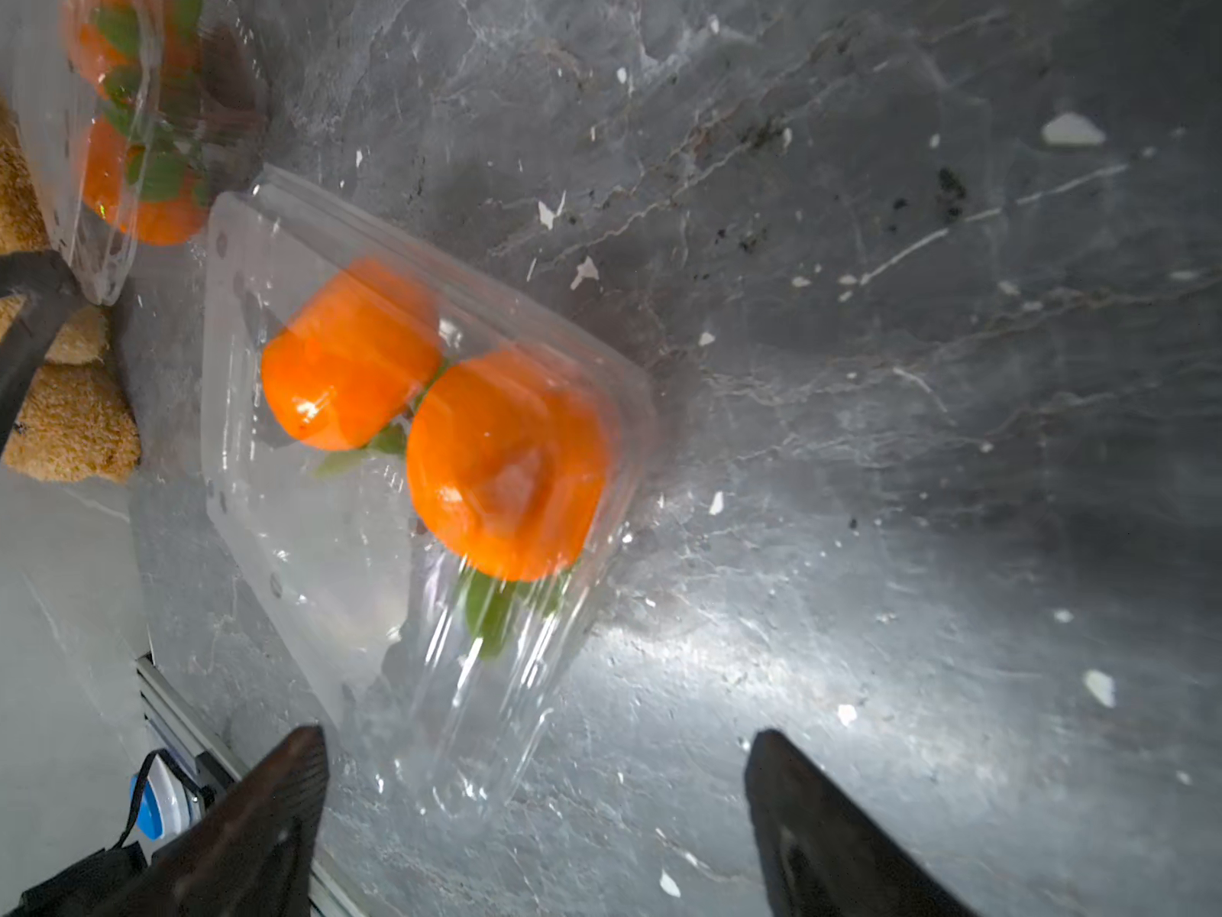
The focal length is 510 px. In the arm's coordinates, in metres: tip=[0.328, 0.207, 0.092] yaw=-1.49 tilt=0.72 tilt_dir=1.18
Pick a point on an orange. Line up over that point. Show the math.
Orange: pixel (352, 358)
Where the gripper would land: (710, 601)
Gap right in the picture ≈ -0.095 m
Gap up in the picture ≈ 0.069 m
Picture right, in the arm's axes = (cos(yaw), sin(yaw)) = (cos(-1.49), sin(-1.49)) = (0.081, -0.997)
Picture up, in the arm's axes = (-sin(yaw), cos(yaw)) = (0.997, 0.081)
Move = gap right * picture right + gap up * picture up = -0.095 * (0.081, -0.997) + 0.069 * (0.997, 0.081) = (0.061, 0.100) m
New position = tip + move = (0.328, 0.207) + (0.061, 0.100) = (0.389, 0.307) m
Length of the move = sqrt(0.061^2 + 0.100^2) = 0.117 m
Lined up before moving (within 0.02 m)? 0.117 >= 0.02, so no
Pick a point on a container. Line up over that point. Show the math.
Container: pixel (428, 434)
Where the gripper would land: (710, 601)
Gap right in the picture ≈ -0.059 m
Gap up in the picture ≈ 0.049 m
Picture right, in the arm's axes = (cos(yaw), sin(yaw)) = (cos(-1.49), sin(-1.49)) = (0.081, -0.997)
Picture up, in the arm's axes = (-sin(yaw), cos(yaw)) = (0.997, 0.081)
Move = gap right * picture right + gap up * picture up = -0.059 * (0.081, -0.997) + 0.049 * (0.997, 0.081) = (0.044, 0.063) m
New position = tip + move = (0.328, 0.207) + (0.044, 0.063) = (0.372, 0.270) m
Length of the move = sqrt(0.044^2 + 0.063^2) = 0.077 m
Lined up before moving (within 0.02 m)? 0.077 >= 0.02, so no
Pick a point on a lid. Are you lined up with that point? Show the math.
Lid: pixel (138, 78)
Where the gripper would land: (710, 601)
Gap right in the picture ≈ -0.239 m
Gap up in the picture ≈ 0.183 m
Picture right, in the arm's axes = (cos(yaw), sin(yaw)) = (cos(-1.49), sin(-1.49)) = (0.081, -0.997)
Picture up, in the arm's axes = (-sin(yaw), cos(yaw)) = (0.997, 0.081)
Move = gap right * picture right + gap up * picture up = -0.239 * (0.081, -0.997) + 0.183 * (0.997, 0.081) = (0.163, 0.253) m
New position = tip + move = (0.328, 0.207) + (0.163, 0.253) = (0.491, 0.460) m
Length of the move = sqrt(0.163^2 + 0.253^2) = 0.301 m
Lined up (within 0.02 m)? 0.301 >= 0.02, so no
